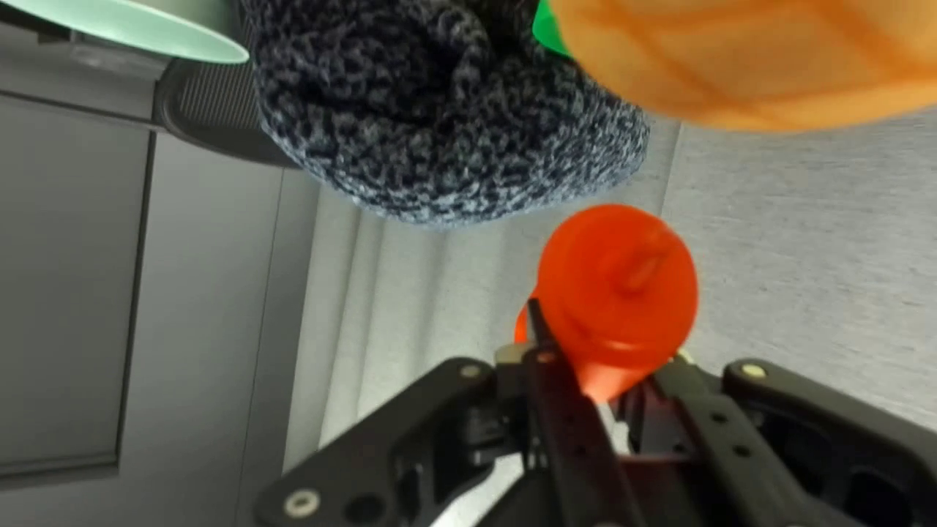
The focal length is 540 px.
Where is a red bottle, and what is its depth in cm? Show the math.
Pixel: (614, 281)
Edges: (577, 213), (659, 366)
Size in pixels = sqrt((659 - 577)^2 + (366 - 213)^2) = 174 px
True size: about 3.8 cm
Distance from the camera = focal length * true size / size in pixels = 540 * 3.8 / 174 = 11.8 cm
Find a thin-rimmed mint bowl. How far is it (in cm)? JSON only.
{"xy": [146, 29], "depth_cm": 44.0}
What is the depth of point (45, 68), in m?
1.494
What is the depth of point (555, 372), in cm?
11.9
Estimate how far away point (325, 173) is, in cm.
32.8
